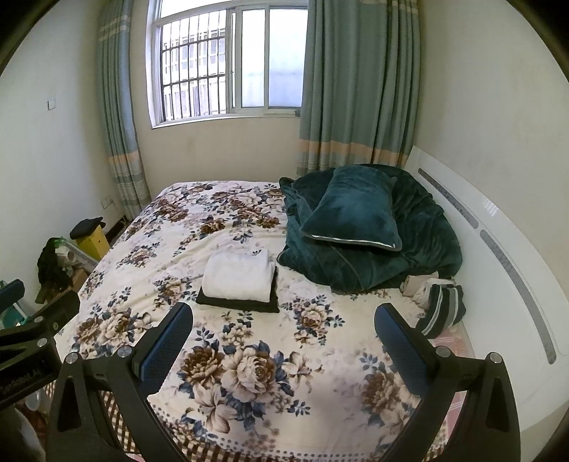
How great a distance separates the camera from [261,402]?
51.0cm

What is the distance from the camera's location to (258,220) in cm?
117.4

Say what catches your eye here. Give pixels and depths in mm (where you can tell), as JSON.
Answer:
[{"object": "heaped dark teal plush blanket", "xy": [420, 248], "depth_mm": 766}, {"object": "white headboard", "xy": [498, 256]}, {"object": "matching teal pillow", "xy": [351, 216], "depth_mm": 812}]

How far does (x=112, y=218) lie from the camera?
1.740 metres

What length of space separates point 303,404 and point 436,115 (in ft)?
5.457

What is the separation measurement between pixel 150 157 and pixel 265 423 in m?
2.131

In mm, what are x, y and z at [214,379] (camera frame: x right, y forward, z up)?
(-207, 550, -418)

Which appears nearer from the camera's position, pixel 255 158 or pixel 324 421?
pixel 324 421

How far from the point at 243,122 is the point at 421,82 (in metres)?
1.420

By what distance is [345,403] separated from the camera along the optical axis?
19.63 inches

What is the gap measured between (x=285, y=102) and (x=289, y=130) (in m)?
0.283

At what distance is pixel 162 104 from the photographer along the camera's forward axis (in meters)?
1.513

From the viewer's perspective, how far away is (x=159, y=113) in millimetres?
1521

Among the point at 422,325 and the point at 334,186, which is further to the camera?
the point at 334,186

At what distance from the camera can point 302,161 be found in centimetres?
154.9

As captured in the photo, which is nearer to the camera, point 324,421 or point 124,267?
point 324,421

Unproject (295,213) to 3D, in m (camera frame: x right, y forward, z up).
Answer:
(0.070, 1.120, 0.152)

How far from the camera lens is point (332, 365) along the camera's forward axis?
23.95 inches
